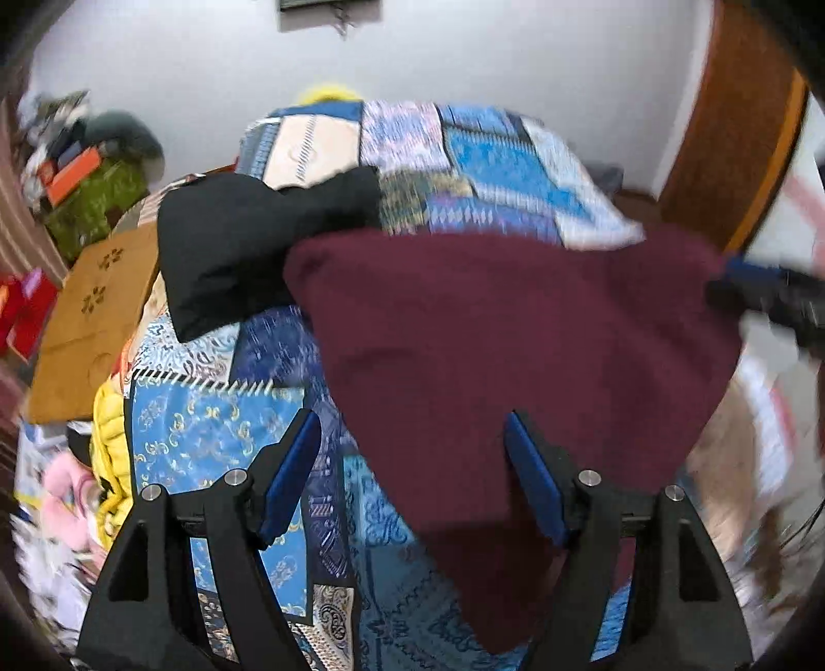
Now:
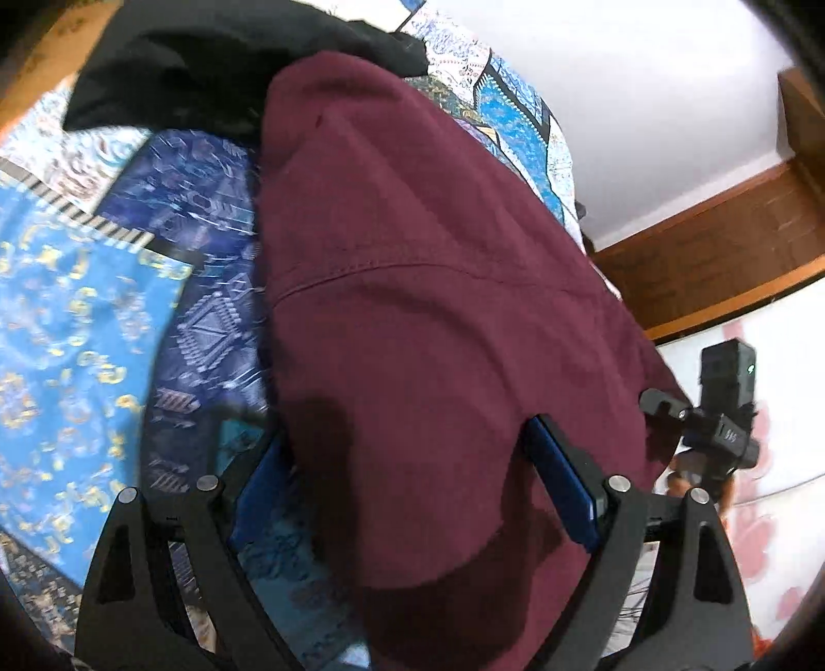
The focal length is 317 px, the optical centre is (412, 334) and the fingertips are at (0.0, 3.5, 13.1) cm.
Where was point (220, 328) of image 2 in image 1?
[330, 413]
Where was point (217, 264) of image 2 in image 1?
[317, 381]
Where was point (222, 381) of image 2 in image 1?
[338, 439]
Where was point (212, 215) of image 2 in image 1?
[303, 355]
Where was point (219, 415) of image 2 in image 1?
[341, 457]
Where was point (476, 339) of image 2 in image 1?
[452, 361]
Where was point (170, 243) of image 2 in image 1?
[286, 381]
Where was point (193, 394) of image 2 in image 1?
[327, 455]
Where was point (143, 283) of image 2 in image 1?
[279, 408]
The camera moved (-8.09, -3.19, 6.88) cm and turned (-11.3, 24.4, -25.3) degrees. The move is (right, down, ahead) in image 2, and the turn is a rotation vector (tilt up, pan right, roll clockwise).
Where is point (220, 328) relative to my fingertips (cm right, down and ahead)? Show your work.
Same point in image 1: (330, 413)
Lens distortion: too large to triangulate
Depth by eye ≈ 12.4 cm
Right of the camera ≈ -8.7 cm
Down from the camera ≈ -0.3 cm
From the fingertips = (right, down, depth) − fingertips = (-8.7, -0.3, 12.4) − (0.0, 3.5, 13.1) = (-8.7, -3.8, -0.7) cm
Between the fingers? no
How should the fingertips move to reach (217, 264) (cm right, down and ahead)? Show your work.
Same point in image 1: (317, 381)
Lens distortion: too large to triangulate
Depth by eye ≈ 13.4 cm
Right of the camera ≈ -9.7 cm
Down from the camera ≈ -3.5 cm
From the fingertips = (right, down, depth) − fingertips = (-9.7, -3.5, 13.4) − (0.0, 3.5, 13.1) = (-9.7, -7.0, 0.3) cm
Between the fingers? no
